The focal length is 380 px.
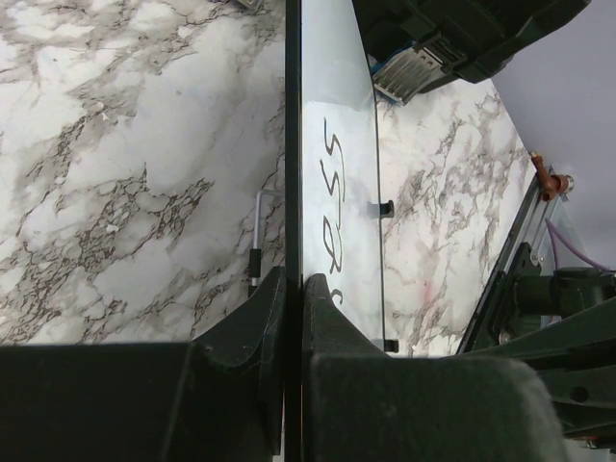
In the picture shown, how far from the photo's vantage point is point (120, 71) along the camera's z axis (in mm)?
297

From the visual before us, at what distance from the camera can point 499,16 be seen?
38.0cm

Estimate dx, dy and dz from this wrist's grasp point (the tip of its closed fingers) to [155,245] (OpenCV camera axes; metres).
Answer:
(-0.116, -0.011, 0.147)

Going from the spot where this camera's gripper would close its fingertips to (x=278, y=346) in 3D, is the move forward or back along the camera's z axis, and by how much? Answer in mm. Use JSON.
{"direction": "back", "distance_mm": 71}

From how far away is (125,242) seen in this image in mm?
284

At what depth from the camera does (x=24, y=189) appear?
0.824 feet

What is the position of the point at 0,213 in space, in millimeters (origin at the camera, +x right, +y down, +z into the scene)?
(-202, -15, 242)

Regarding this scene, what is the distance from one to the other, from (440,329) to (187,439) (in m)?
0.507

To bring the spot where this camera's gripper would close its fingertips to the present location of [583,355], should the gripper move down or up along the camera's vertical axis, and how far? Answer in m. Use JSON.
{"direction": "down", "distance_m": 0.047}

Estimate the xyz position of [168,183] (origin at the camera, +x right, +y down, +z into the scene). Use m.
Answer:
(-0.116, -0.043, 0.309)

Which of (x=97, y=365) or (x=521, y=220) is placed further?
(x=521, y=220)

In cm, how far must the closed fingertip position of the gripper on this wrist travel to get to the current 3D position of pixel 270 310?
4.8

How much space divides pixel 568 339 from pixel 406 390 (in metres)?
0.228

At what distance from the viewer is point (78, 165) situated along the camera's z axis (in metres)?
0.271

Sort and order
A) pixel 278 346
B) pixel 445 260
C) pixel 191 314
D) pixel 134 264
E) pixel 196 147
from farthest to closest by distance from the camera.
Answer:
pixel 445 260 → pixel 196 147 → pixel 191 314 → pixel 134 264 → pixel 278 346

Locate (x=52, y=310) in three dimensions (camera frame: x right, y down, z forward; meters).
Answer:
(-0.175, 0.051, 0.252)

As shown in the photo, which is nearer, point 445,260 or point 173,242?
point 173,242

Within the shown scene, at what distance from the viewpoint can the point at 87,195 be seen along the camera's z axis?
27.2cm

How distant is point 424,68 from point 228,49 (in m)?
0.228

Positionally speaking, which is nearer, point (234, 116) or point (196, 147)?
point (196, 147)

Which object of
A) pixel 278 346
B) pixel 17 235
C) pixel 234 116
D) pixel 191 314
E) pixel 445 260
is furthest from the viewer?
pixel 445 260

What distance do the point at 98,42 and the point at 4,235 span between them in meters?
0.161

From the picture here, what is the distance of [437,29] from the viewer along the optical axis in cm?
38.4

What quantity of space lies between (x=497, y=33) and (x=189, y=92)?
0.319 m

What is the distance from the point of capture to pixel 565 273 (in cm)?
53.8

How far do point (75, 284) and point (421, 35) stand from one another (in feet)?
1.284

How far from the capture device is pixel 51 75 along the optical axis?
0.269 metres
